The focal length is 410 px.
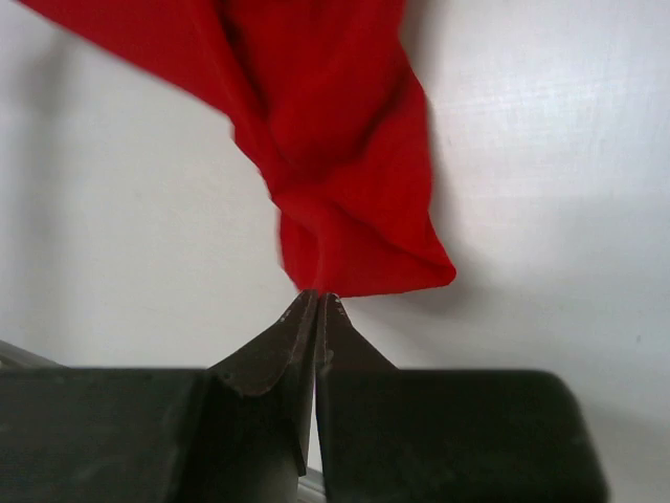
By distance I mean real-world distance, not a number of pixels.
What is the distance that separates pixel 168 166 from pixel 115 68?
4.89 inches

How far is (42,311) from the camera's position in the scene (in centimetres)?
50.2

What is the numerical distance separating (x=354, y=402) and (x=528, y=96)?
232 mm

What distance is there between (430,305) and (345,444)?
229 mm

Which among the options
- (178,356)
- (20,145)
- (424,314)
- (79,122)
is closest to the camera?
(424,314)

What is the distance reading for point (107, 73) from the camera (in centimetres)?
40.3

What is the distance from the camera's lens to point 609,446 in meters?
0.208

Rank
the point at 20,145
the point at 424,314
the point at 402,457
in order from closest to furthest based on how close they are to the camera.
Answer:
1. the point at 402,457
2. the point at 424,314
3. the point at 20,145

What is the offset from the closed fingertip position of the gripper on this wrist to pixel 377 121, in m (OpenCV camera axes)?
(0.032, -0.099, 0.099)

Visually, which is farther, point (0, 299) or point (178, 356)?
point (0, 299)

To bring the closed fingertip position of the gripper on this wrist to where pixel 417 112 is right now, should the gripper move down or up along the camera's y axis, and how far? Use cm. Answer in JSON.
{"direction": "up", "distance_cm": 10.2}

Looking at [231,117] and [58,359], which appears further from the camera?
[58,359]

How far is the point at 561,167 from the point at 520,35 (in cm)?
7.5

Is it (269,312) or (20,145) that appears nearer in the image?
(269,312)

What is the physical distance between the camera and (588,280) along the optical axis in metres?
0.208

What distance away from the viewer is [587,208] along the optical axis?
0.206 metres

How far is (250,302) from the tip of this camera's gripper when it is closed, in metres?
0.189

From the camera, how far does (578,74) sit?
205 millimetres

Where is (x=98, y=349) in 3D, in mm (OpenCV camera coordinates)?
(-259, 100, 444)

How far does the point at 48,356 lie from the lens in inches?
19.77

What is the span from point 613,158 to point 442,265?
99 mm

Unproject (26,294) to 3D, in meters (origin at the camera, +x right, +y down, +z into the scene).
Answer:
(-0.397, 0.048, 0.521)

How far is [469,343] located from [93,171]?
0.405m

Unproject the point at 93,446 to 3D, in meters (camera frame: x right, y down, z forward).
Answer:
(-0.018, 0.014, 0.030)

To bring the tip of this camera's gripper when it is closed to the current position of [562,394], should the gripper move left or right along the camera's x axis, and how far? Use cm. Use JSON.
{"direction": "right", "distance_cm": 2.5}

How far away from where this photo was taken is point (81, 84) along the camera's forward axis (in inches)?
16.79

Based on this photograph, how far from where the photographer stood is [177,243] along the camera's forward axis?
36.7cm
